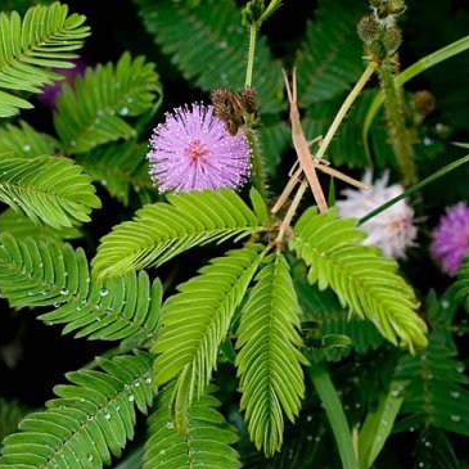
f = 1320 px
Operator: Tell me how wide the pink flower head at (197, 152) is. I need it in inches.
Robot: Somewhere near 0.8 inches.
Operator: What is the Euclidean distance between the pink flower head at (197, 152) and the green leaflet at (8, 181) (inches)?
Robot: Around 1.4 inches, point to point.
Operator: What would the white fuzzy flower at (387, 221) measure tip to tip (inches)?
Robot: 0.7 inches, roughly.
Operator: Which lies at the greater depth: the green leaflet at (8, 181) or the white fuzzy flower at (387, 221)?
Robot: The more distant is the white fuzzy flower.
